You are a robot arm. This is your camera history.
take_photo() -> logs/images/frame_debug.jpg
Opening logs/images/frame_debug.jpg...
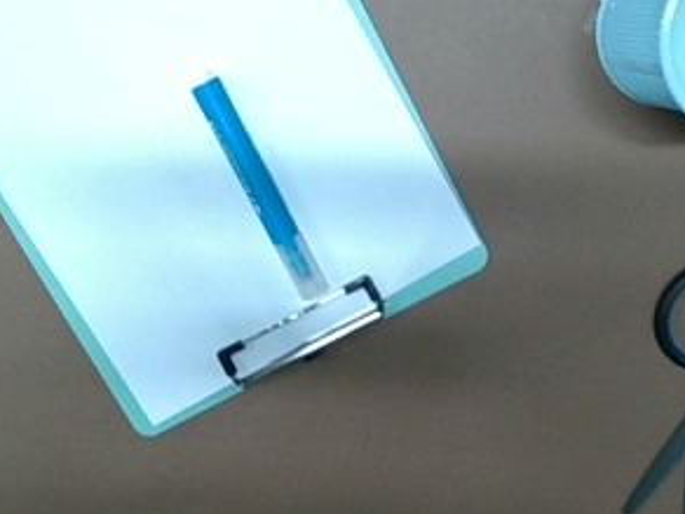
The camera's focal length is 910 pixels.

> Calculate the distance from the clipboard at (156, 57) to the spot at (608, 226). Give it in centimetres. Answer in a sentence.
The distance separating the clipboard at (156, 57) and the spot at (608, 226) is roughly 26 centimetres.
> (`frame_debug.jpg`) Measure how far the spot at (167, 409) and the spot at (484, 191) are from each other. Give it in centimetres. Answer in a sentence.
In the real scene, the spot at (167, 409) and the spot at (484, 191) are separated by 22 centimetres, point to point.
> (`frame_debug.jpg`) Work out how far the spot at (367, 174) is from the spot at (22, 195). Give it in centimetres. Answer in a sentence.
As the crow flies, the spot at (367, 174) to the spot at (22, 195) is 19 centimetres.
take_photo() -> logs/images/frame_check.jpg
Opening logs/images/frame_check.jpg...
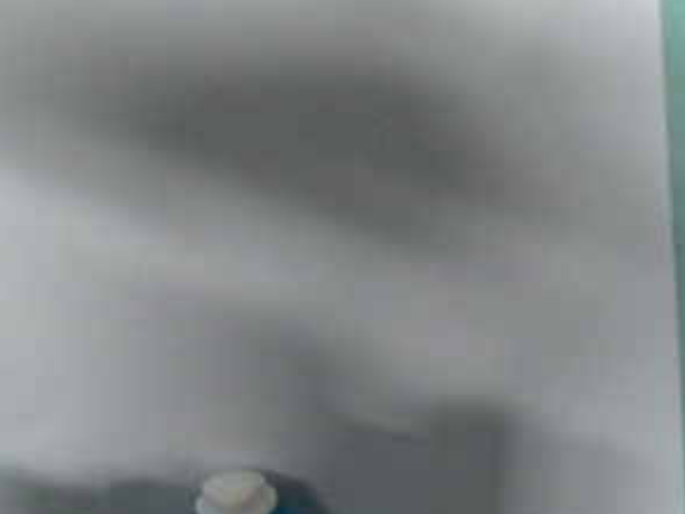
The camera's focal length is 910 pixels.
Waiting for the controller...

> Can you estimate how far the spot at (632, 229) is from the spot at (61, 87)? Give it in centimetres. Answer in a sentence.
The direct distance between the spot at (61, 87) and the spot at (632, 229) works out to 10 centimetres.
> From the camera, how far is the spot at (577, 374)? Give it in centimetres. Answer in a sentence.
From where the picture was taken, the spot at (577, 374) is about 17 centimetres away.
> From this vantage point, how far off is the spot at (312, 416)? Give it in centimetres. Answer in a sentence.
The distance between the lens and the spot at (312, 416) is 17 centimetres.
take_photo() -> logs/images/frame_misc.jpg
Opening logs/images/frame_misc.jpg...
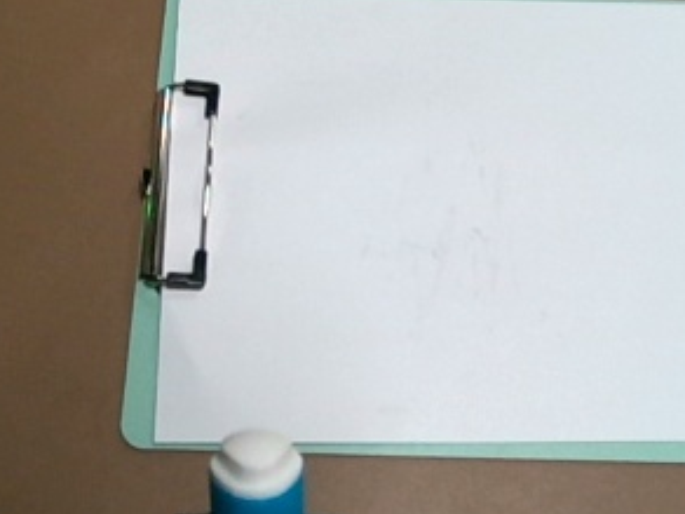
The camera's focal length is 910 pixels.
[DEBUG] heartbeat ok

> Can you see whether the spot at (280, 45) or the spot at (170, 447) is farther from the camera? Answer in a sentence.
Of the spot at (280, 45) and the spot at (170, 447), the one farther from the camera is the spot at (280, 45).
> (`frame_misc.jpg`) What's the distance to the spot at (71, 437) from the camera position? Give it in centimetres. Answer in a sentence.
The distance between the camera and the spot at (71, 437) comes out to 34 centimetres.
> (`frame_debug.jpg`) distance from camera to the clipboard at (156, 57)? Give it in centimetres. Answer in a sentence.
Seen from the camera, the clipboard at (156, 57) lies at a depth of 47 centimetres.
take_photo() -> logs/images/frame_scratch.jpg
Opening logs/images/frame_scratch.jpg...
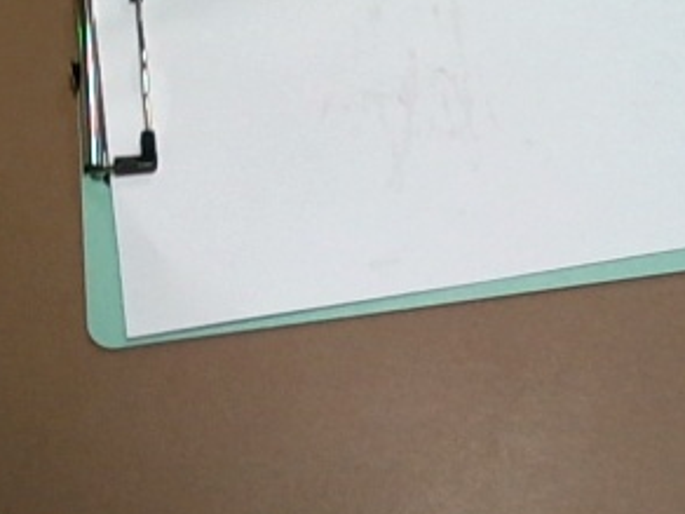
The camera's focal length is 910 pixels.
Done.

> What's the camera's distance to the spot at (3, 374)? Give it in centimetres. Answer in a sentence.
From the viewpoint of this photo, the spot at (3, 374) is 30 centimetres away.
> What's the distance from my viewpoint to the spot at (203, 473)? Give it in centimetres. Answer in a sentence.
The camera is separated from the spot at (203, 473) by 29 centimetres.
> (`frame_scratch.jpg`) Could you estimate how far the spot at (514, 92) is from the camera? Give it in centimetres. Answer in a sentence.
The photo places the spot at (514, 92) at a depth of 35 centimetres.
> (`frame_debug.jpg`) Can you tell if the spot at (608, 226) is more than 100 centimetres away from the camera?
no
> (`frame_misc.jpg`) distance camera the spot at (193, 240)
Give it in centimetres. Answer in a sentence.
The spot at (193, 240) is at a depth of 37 centimetres.
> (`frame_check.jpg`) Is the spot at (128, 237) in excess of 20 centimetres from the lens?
no
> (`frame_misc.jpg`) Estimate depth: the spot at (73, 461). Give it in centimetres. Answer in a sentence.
The photo places the spot at (73, 461) at a depth of 34 centimetres.
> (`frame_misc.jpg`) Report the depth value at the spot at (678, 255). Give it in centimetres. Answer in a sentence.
The camera sees the spot at (678, 255) at a depth of 39 centimetres.
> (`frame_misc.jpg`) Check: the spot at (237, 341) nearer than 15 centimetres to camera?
no
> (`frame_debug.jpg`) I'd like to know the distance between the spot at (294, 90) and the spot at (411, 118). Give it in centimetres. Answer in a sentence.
The spot at (294, 90) and the spot at (411, 118) are 6 centimetres apart.
